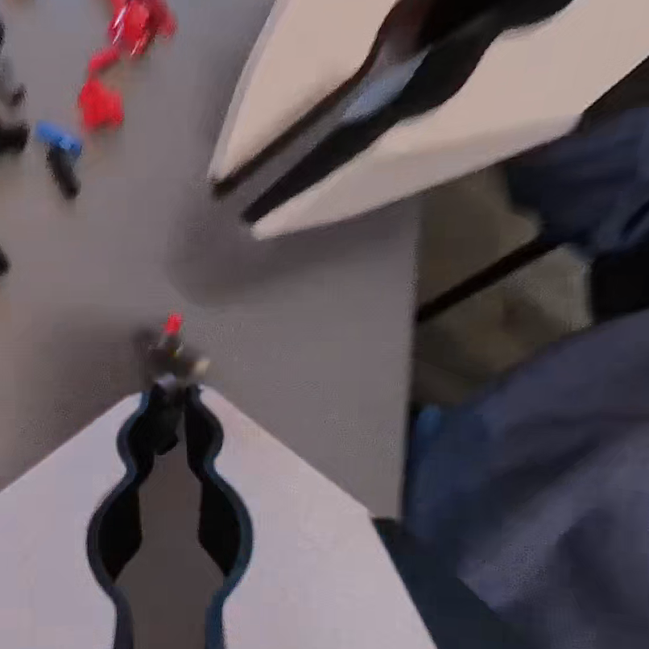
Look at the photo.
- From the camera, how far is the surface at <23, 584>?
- 7.1 cm.
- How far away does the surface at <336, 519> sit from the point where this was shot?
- 9.4 cm.
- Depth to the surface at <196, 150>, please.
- 27.6 cm.
